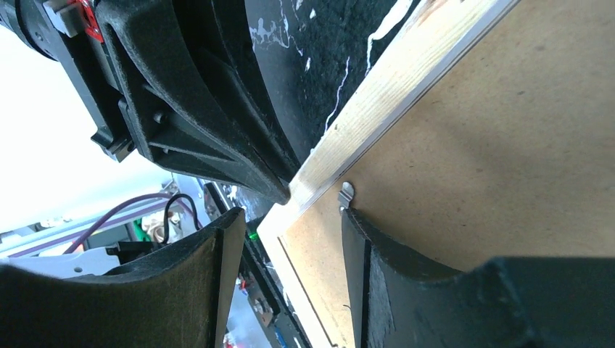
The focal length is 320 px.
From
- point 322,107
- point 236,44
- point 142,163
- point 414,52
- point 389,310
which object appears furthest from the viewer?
point 142,163

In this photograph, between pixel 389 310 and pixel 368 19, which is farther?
pixel 368 19

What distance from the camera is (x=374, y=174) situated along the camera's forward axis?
0.130 meters

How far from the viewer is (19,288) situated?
0.035 metres

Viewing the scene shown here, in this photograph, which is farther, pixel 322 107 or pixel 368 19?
pixel 322 107

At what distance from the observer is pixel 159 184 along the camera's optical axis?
0.702m

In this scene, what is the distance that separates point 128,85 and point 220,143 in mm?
43

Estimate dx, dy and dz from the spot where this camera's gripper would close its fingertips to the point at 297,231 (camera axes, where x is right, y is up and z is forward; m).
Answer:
(0.001, -0.019, 0.060)

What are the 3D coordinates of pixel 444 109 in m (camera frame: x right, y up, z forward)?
(0.042, 0.021, 0.096)

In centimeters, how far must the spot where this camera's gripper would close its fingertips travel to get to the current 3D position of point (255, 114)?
5.4

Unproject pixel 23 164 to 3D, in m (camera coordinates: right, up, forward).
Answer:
(-0.457, 0.021, 0.499)

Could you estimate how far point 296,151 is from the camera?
199mm

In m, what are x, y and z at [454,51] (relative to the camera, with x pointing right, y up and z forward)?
(0.039, 0.034, 0.083)

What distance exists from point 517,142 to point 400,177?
4.3cm

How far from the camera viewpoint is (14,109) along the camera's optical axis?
43.1 cm

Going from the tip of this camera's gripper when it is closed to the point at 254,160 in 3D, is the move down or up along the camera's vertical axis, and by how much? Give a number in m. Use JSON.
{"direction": "up", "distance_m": 0.026}

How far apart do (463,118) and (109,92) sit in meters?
0.148

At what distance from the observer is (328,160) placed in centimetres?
14.0

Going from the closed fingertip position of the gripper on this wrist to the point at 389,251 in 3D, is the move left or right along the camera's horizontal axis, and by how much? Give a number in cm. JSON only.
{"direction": "right", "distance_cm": 3.1}

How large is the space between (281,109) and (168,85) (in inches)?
3.52

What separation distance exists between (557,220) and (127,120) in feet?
0.563

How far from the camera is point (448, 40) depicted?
8.1cm

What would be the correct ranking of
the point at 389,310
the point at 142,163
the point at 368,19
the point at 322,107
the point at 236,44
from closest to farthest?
the point at 389,310 < the point at 368,19 < the point at 236,44 < the point at 322,107 < the point at 142,163

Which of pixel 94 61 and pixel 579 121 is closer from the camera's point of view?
pixel 579 121

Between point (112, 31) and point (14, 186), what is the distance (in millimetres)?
600

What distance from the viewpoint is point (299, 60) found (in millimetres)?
165

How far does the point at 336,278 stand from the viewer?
188 mm
